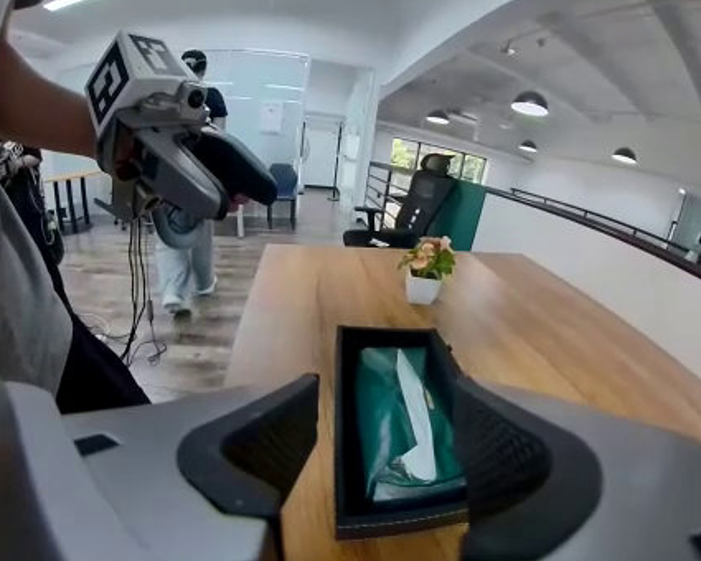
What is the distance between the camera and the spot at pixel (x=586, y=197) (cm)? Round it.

That's 390cm.

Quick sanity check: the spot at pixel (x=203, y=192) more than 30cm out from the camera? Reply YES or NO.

NO

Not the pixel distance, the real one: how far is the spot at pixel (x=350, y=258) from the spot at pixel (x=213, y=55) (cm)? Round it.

About 384cm, straight-line.

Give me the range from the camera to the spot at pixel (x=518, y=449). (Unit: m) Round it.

Roughly 0.06m from the viewpoint.

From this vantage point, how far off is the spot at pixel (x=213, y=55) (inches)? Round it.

That's 95in.

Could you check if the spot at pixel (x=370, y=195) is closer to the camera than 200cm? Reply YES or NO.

NO

